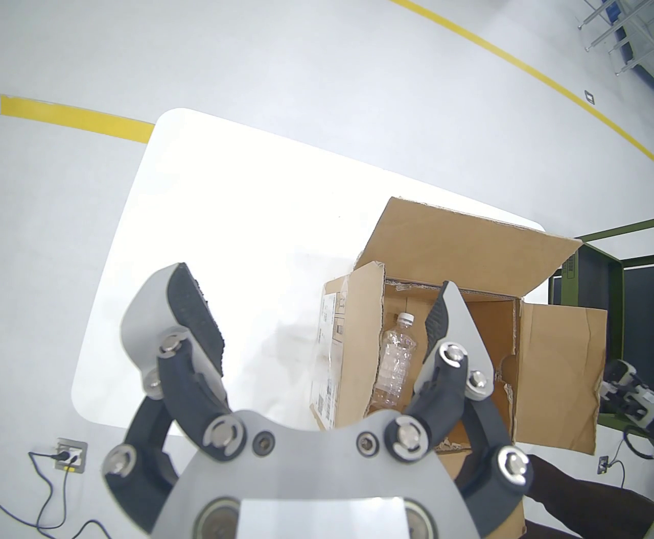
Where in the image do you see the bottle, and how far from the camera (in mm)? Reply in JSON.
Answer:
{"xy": [395, 359], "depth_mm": 418}

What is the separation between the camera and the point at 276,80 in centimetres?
121.3

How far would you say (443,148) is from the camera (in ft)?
4.569

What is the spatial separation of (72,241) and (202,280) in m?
0.900

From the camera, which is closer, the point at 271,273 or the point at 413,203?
the point at 413,203

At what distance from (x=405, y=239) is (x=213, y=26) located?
1660mm

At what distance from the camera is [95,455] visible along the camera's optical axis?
81.5 centimetres

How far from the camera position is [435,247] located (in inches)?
11.78

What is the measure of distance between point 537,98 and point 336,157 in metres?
2.283

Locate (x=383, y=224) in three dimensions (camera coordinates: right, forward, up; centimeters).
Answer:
(7.2, 27.1, 5.4)

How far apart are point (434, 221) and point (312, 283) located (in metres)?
0.269

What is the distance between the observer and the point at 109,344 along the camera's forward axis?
0.391 metres

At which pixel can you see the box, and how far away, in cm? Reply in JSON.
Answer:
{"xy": [558, 367], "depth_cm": 36.2}

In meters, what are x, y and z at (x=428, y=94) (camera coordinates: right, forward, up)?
(0.675, 1.436, 1.093)

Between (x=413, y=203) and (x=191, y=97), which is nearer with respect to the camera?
(x=413, y=203)

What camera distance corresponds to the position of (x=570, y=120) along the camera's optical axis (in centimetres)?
177.8

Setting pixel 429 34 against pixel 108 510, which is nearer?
pixel 108 510

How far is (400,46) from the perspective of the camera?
56.96 inches

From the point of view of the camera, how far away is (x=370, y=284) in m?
0.233
